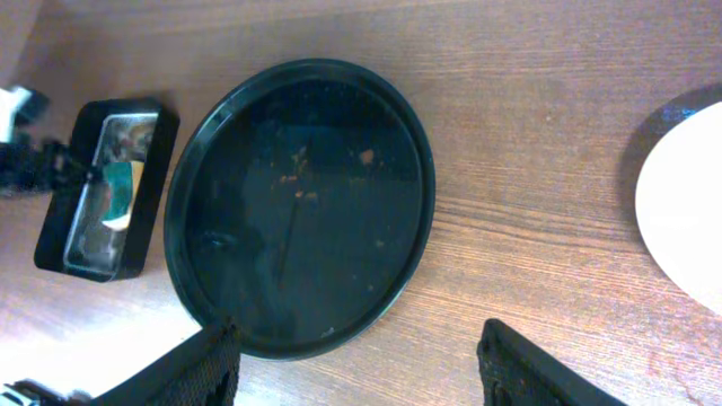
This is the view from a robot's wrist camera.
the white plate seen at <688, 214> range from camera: 30 centimetres
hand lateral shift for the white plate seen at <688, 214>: 28 centimetres right
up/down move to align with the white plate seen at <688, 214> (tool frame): 7 centimetres down
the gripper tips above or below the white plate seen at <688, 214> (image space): below
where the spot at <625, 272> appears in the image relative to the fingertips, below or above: above
